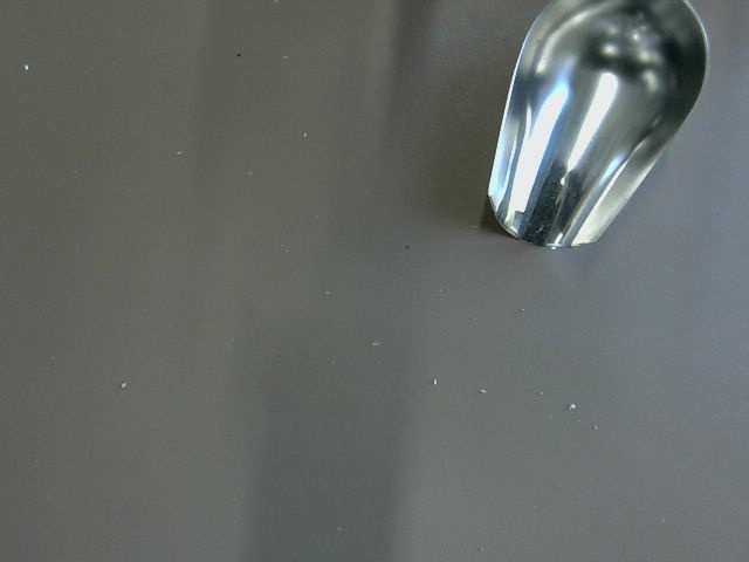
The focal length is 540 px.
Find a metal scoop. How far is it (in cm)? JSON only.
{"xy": [606, 82], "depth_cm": 30.6}
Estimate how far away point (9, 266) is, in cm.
35.8
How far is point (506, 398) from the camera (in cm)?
32.3
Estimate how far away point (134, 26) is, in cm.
36.0
